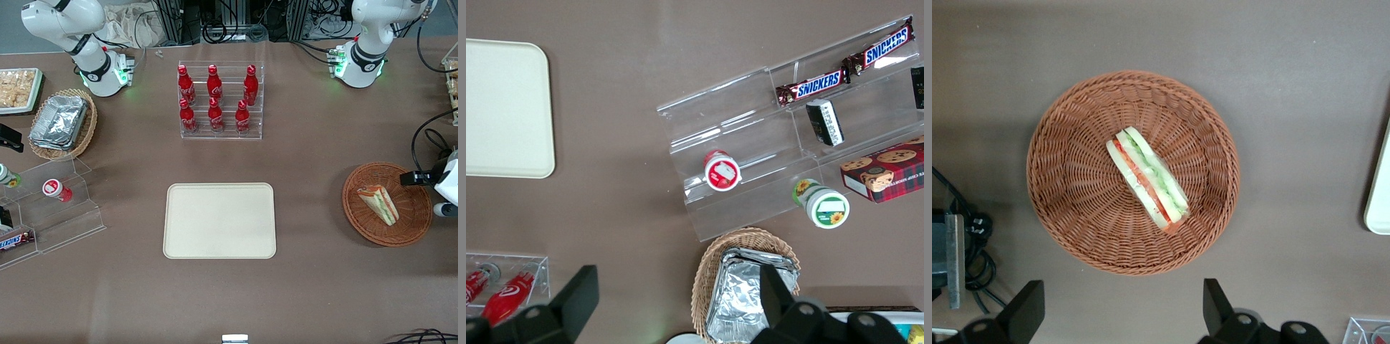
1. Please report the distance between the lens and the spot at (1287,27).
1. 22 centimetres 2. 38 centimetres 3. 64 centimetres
2
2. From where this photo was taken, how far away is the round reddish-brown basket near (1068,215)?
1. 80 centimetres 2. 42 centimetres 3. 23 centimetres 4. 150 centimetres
2
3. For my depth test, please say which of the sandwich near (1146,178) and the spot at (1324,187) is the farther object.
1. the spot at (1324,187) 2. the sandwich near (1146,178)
1
